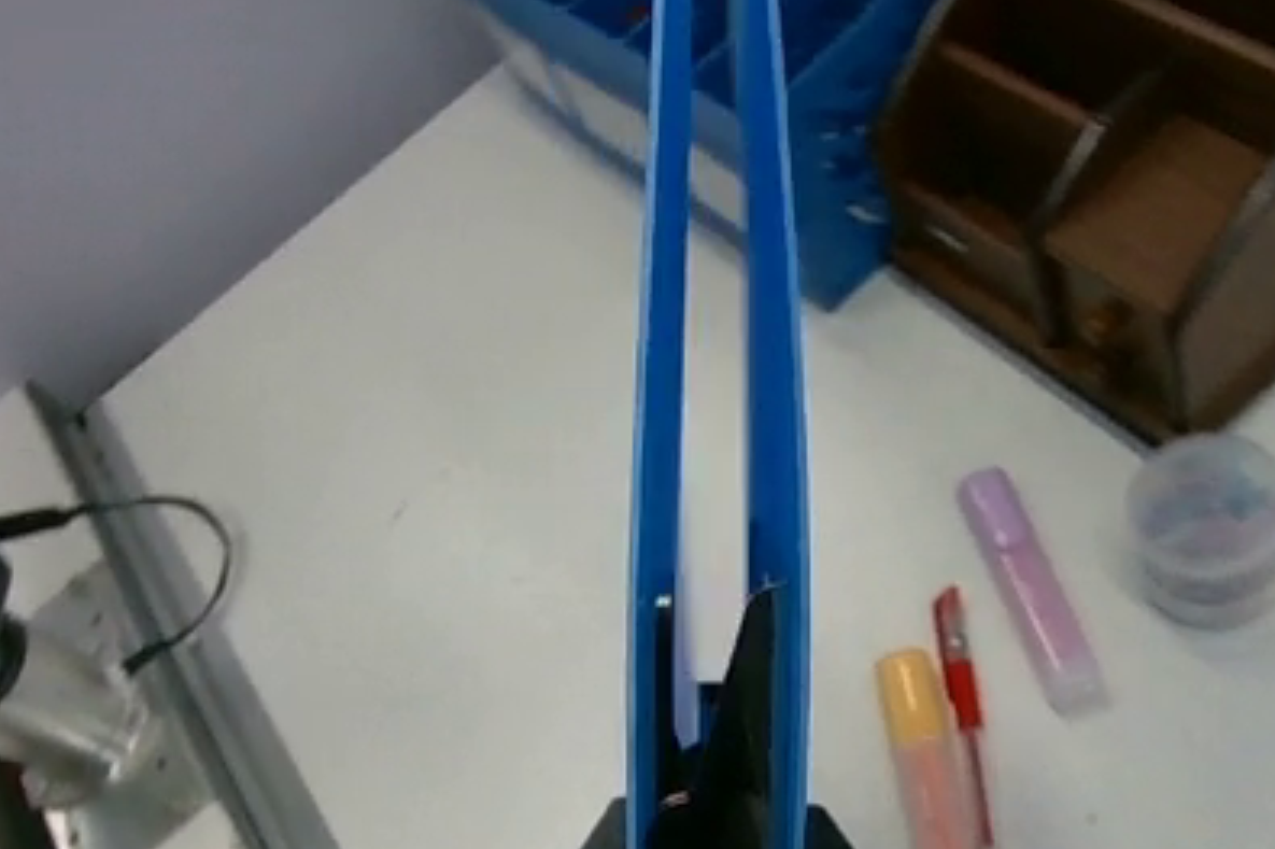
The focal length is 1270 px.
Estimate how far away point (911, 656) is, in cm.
53.0
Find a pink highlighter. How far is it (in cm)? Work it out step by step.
Location: (1066, 663)
Endpoints: (978, 472), (1084, 707)
Apparent size = √((1084 - 978)² + (707 - 472)²) = 258 px
Physical size ≈ 11.4 cm
Distance from the camera = focal length × physical size / apparent size = 1270 × 11.4 / 258 = 56.1 cm
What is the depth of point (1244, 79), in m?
0.469
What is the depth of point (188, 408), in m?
0.796
